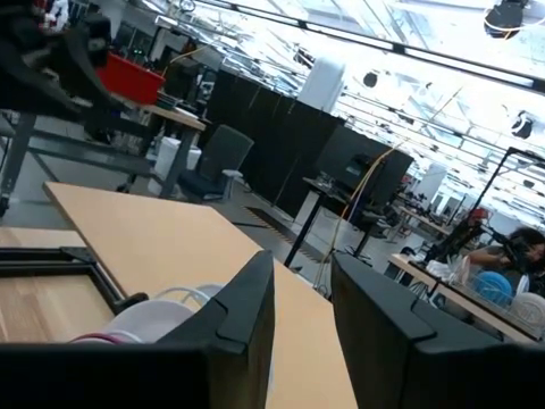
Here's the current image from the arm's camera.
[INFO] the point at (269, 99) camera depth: 563.3 cm.
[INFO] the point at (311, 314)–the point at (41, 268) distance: 74.7 cm.
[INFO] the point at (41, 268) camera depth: 70.3 cm.
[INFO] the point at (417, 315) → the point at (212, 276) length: 102.7 cm.
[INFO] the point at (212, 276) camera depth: 105.7 cm.
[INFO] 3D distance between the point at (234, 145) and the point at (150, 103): 112.4 cm.
